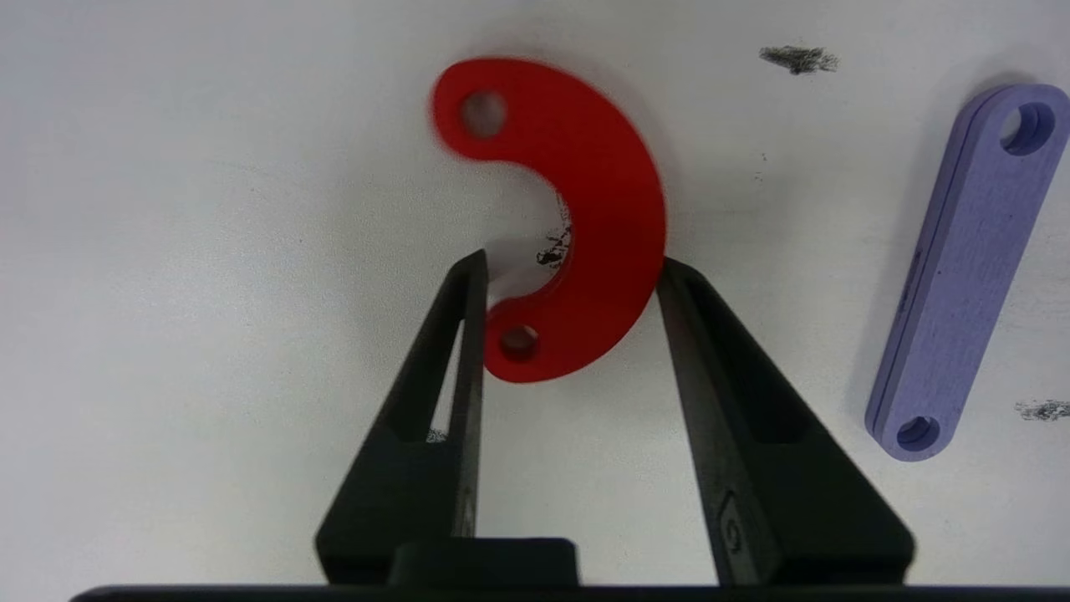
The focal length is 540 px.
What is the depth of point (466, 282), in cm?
11.1
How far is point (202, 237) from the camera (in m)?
0.127
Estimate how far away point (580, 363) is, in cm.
12.3
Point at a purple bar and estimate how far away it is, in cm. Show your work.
Position in the image: (961, 267)
Edges: (886, 451), (1030, 84)
Span in pixels = √((1030 − 886)² + (451 − 84)²) = 394 px
True span ≈ 8.6 cm
Distance = focal length × true span / span in pixels = 540 × 8.6 / 394 = 11.8 cm
